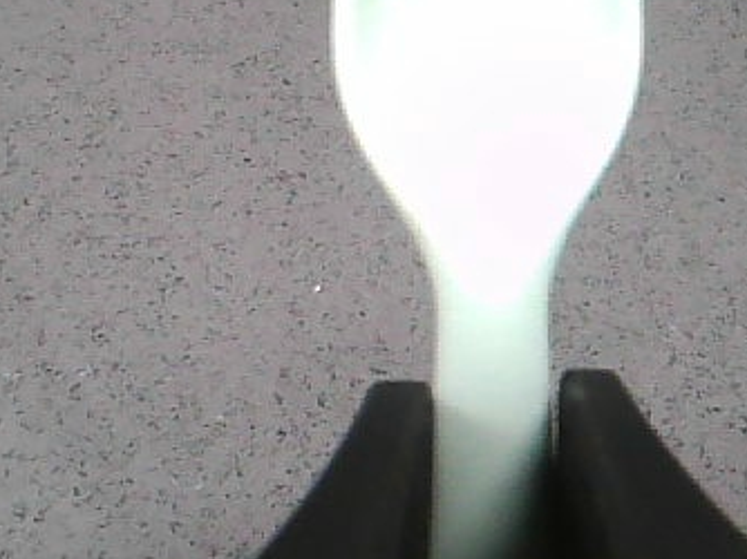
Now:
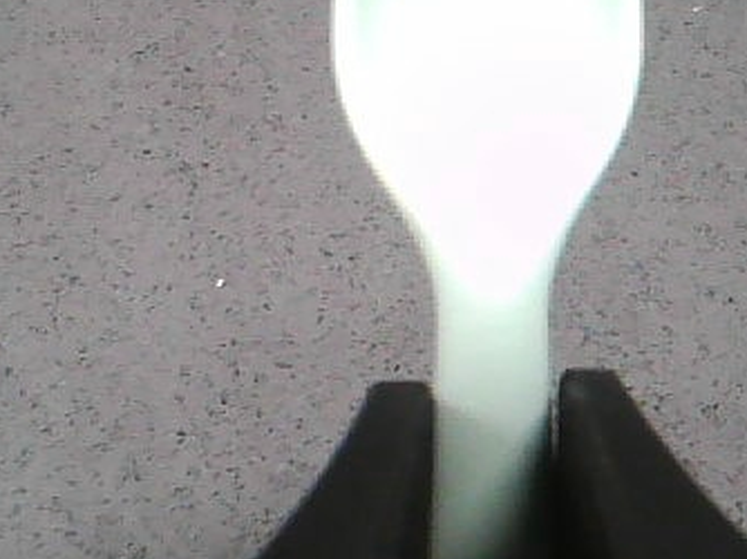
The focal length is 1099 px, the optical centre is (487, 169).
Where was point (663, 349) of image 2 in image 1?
out of view
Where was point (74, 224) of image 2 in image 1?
[178, 227]
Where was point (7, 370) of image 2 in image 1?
[115, 364]
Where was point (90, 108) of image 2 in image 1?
[193, 116]
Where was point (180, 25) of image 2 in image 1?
[279, 39]
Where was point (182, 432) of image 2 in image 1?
[282, 432]
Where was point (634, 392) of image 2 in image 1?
[721, 414]
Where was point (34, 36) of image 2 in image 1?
[141, 45]
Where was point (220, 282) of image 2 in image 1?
[317, 288]
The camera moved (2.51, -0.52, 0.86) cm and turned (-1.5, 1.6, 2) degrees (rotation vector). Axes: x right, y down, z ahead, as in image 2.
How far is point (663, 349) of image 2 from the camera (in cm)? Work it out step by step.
Same point in image 1: out of view, so can't triangulate
Depth ≈ 42.6 cm
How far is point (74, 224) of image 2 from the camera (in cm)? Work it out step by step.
Same point in image 1: (178, 227)
Lens distortion: small
Without the rotation = (178, 227) rotated by (1.5, -1.6, -2) degrees = (147, 210)
Disparity in x = 147 - 74 = 73 px
Pixels from centre = 147 - 487 = -340 px
Depth = (focal length × move right - pixels from centre × move ahead) / disparity = (1099 × 2.51 - (-340) × 0.86) / 73 = (2758.49 - (-292.4)) / 73 = 3050.89 / 73 = 41.8 cm
